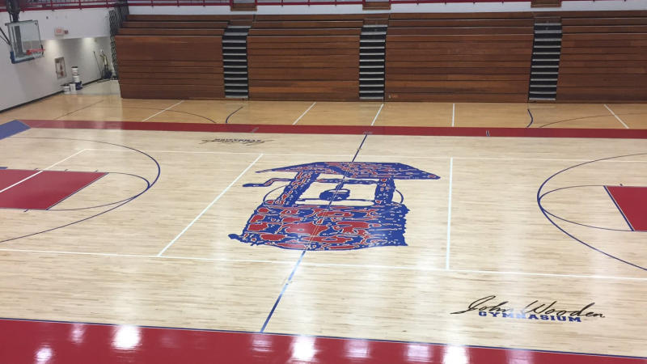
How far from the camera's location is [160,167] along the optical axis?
11266 millimetres

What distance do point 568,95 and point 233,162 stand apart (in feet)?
30.7

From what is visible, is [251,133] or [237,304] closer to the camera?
[237,304]

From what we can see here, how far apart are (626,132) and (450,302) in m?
8.65

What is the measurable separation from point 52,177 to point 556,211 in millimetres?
8089

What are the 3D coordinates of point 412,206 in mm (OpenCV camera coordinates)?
(1296, 358, 9117)

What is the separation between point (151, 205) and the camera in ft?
30.5

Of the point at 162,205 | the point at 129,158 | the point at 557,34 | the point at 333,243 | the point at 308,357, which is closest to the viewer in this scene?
the point at 308,357

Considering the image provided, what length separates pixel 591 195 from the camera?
30.7 feet

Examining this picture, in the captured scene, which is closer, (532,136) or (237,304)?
(237,304)

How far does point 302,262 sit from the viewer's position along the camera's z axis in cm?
732

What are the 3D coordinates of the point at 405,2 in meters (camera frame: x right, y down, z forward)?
(2.28, -4.97, 17.45)

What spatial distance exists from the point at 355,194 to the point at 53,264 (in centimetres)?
440

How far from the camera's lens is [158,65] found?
57.8ft

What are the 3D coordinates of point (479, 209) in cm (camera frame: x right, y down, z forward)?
(222, 38, 893)

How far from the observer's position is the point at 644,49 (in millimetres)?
15555

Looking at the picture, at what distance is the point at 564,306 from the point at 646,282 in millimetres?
1132

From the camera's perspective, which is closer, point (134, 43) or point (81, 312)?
point (81, 312)

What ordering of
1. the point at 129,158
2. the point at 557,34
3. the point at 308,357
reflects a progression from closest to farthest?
1. the point at 308,357
2. the point at 129,158
3. the point at 557,34

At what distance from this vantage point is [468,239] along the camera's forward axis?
25.9ft

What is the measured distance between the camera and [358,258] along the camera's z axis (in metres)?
7.41

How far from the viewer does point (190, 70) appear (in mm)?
17547

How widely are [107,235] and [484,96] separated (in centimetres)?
1121
